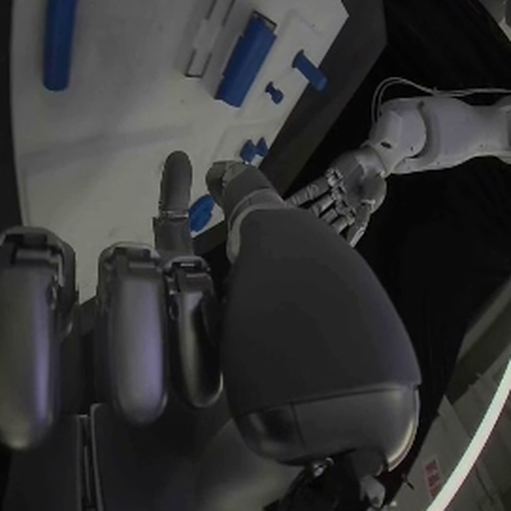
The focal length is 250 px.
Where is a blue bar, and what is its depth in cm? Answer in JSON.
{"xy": [255, 42], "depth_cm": 18.1}
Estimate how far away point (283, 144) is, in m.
0.484
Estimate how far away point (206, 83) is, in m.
0.208
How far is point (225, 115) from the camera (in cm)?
27.0
